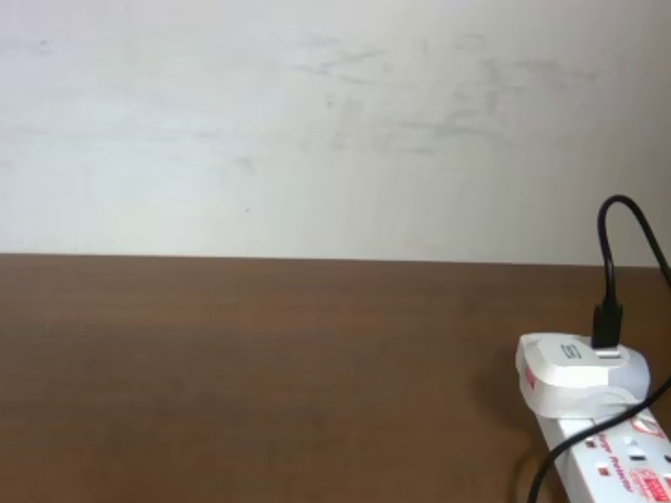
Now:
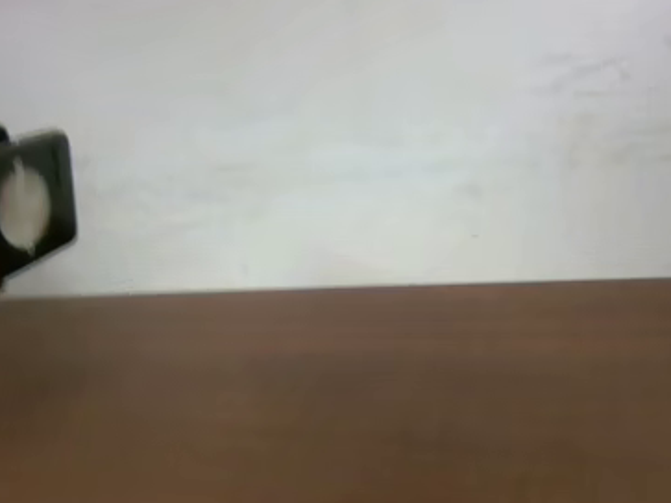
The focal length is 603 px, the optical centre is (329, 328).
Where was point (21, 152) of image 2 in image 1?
moved
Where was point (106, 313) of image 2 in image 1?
out of view
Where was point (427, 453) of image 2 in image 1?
[182, 425]
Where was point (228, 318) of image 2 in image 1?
out of view
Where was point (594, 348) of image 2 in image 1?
[350, 322]
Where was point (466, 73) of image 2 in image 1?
[240, 42]
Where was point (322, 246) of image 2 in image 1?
[84, 209]
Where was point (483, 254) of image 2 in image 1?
[254, 229]
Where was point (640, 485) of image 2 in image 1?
[379, 446]
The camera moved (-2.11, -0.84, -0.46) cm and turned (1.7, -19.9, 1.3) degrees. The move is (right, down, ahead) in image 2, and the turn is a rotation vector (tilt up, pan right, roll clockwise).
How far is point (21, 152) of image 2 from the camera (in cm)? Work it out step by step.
In image 1: it moved, so can't triangulate
Depth ≈ 31.5 cm
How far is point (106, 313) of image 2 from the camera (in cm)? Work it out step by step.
In image 1: out of view, so can't triangulate
Depth ≈ 73.4 cm
